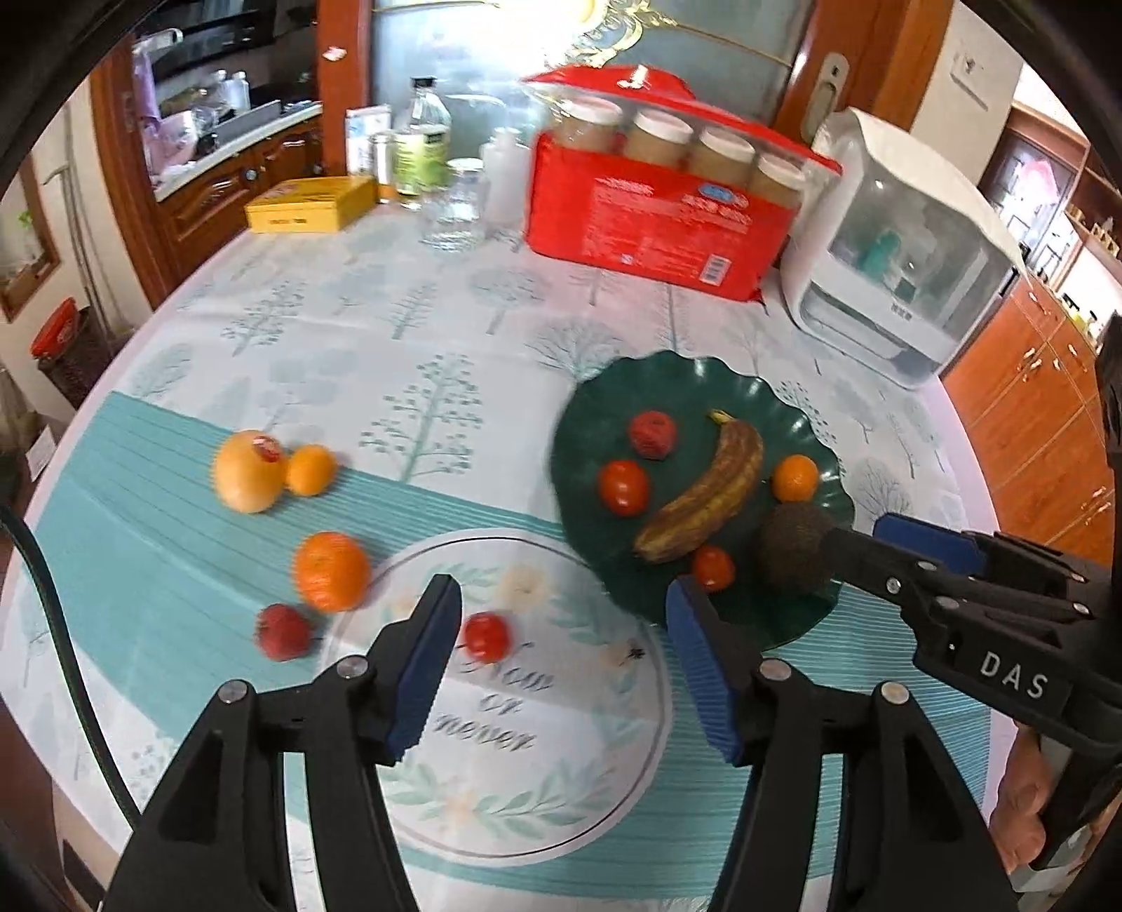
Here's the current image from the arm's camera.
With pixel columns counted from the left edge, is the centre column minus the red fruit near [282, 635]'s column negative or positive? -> Positive.
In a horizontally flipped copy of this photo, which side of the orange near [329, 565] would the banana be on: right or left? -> Left.
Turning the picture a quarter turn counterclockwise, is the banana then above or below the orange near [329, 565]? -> Above.
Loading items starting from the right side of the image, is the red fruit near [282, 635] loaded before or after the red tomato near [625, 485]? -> After.
